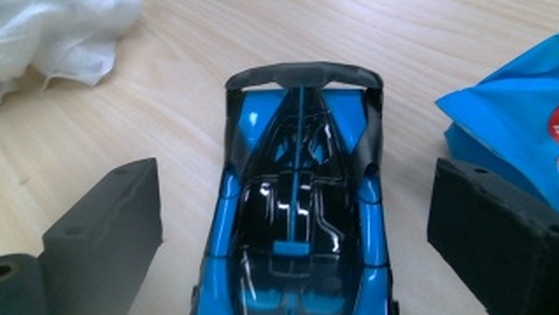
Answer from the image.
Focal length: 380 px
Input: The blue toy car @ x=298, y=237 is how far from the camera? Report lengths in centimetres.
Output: I'd say 12.9 centimetres.
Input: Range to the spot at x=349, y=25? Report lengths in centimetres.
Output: 23.8 centimetres.
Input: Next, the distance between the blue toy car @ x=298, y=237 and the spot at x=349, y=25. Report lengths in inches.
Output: Close to 6.2 inches.
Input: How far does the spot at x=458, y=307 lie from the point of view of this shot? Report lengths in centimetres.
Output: I'd estimate 13.9 centimetres.
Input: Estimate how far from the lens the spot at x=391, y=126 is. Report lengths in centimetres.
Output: 18.9 centimetres or so.
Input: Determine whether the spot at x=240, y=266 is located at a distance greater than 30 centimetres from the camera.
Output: no
